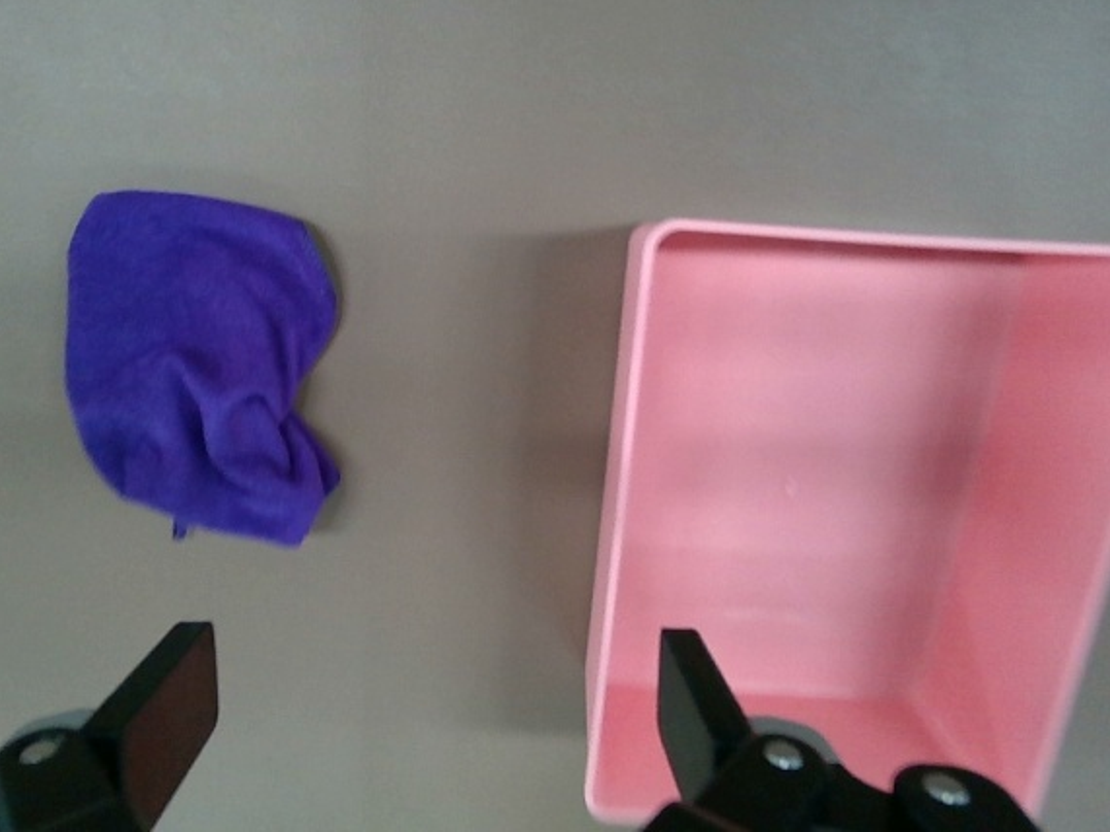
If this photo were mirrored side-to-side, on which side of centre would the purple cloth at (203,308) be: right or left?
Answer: right
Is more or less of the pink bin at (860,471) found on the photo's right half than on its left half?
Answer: more
